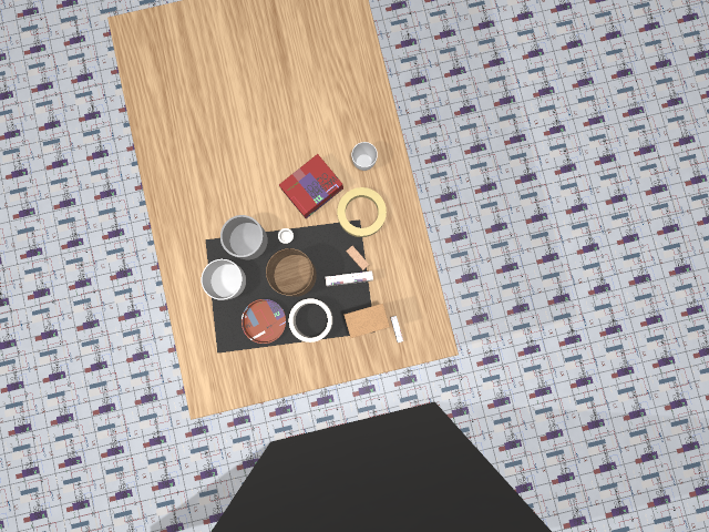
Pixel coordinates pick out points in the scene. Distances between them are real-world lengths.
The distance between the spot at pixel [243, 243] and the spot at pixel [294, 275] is 13.8 cm.
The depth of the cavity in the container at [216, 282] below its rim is 5.9 cm.
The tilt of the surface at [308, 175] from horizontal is 0°.
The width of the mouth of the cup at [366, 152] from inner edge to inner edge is 5.4 cm.
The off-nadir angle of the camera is 5°.
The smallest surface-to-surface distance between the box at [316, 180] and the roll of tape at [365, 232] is 1.6 cm.
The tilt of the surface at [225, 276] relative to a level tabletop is 0°.
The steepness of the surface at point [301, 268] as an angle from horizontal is 0°.
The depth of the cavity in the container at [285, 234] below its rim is 1.1 cm.
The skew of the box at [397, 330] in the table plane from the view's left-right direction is 75°.
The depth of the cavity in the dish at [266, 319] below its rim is 1.7 cm.
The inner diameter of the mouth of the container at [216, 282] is 8.4 cm.
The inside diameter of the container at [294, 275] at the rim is 9.6 cm.
